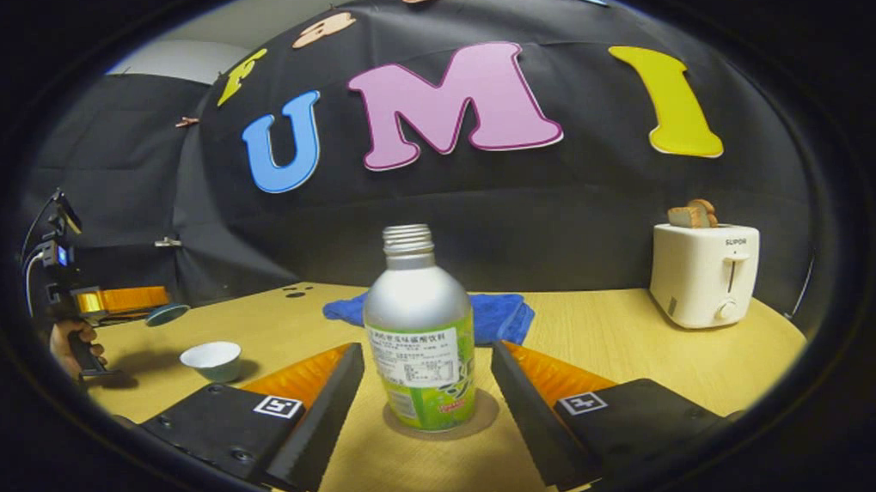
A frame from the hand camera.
The camera is separated from the round brown coaster located at (477, 418) by 18.6 cm.
The breadth of the bottle located at (419, 336) is about 6.9 cm.
